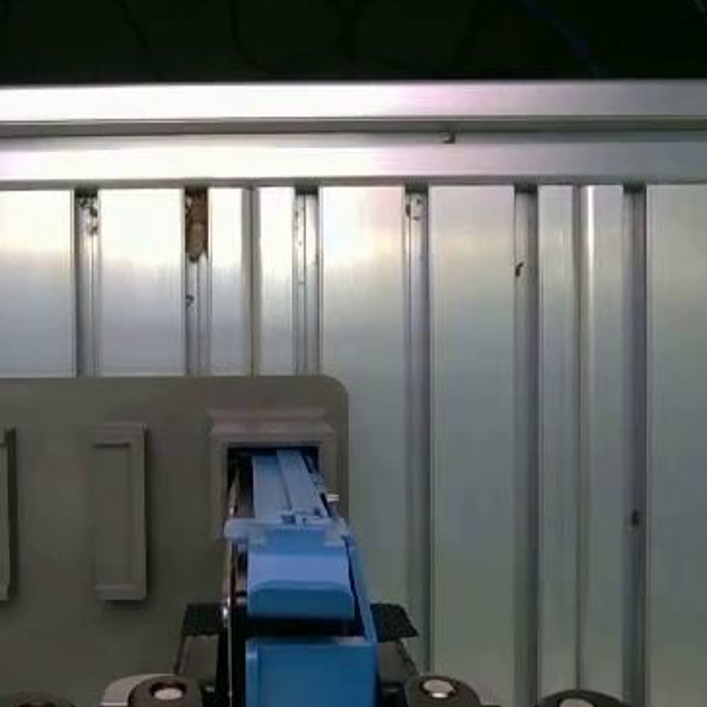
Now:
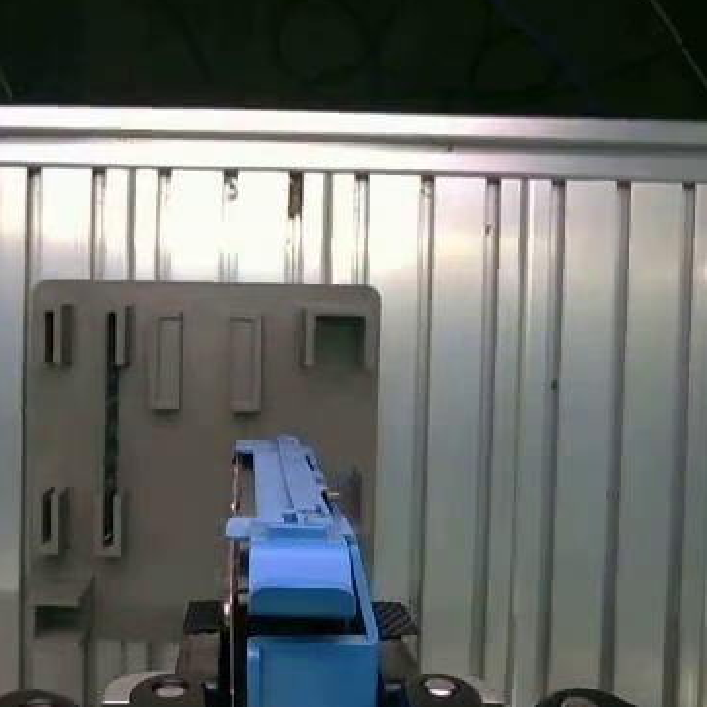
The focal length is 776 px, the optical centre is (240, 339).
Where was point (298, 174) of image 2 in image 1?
[200, 189]
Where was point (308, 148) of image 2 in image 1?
[216, 147]
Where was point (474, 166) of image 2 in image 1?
[492, 166]
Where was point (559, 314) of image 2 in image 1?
[642, 406]
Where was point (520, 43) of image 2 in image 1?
[518, 17]
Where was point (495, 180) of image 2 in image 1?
[529, 188]
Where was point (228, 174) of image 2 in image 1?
[83, 193]
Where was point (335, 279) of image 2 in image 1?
[268, 364]
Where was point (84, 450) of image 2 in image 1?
out of view
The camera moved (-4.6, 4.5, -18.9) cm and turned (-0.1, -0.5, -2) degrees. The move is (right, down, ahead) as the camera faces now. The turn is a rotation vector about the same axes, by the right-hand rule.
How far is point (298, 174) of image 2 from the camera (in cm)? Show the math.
Match in image 1: (200, 189)
Lens distortion: small
Corrected for the turn = (200, 189) rotated by (0.1, 0.5, 2) degrees = (212, 186)
Parallax in x = 212 - 298 = -86 px
Pixels from centre = 212 - 240 = -28 px
Depth = (focal length * move right - pixels from centre * move ahead) / parallax = (776 * (-4.6) - (-28) * (-18.9)) / (-86) = (-3569.6 - 529.2) / (-86) = -4098.8 / (-86) = 47.7 cm
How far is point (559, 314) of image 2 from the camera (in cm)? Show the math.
Match in image 1: (642, 406)
Lens distortion: small
Corrected for the turn = (642, 406) rotated by (0.1, 0.5, 2) degrees = (648, 419)
Parallax in y = 419 - 314 = 105 px
Pixels from centre = 419 - 339 = 80 px
Depth = (focal length * move down - pixels from centre * move ahead) / parallax = (776 * 4.5 - 80 * (-18.9)) / 105 = (3492 - (-1512)) / 105 = 5004 / 105 = 47.7 cm
